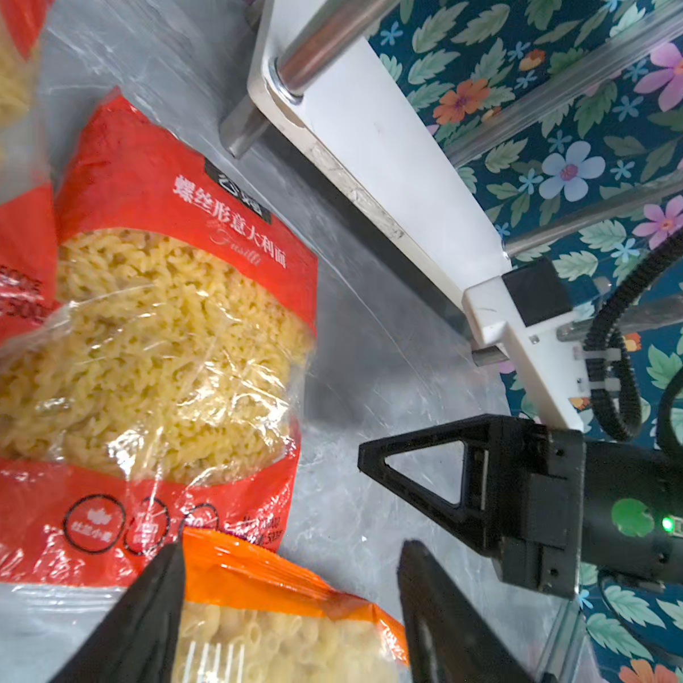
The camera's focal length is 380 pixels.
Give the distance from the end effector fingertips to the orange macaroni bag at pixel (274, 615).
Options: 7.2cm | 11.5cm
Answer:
11.5cm
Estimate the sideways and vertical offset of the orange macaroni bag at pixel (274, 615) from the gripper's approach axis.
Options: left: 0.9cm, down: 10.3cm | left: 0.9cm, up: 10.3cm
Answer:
left: 0.9cm, down: 10.3cm
